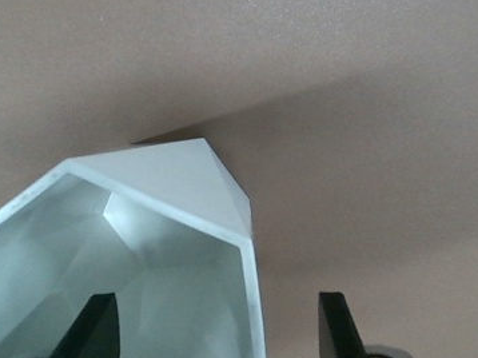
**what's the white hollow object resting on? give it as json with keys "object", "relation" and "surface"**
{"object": "white hollow object", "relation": "on", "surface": "brown surface"}

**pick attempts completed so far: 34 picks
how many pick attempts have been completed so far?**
34 picks have been completed so far.

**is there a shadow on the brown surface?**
yes, there is

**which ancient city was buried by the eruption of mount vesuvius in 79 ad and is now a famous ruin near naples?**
pompeii

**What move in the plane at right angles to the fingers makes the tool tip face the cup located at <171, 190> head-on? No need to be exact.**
The offset is 1 centimeter to the left and 4 centimeters up.

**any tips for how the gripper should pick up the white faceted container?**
pinch its rim gently

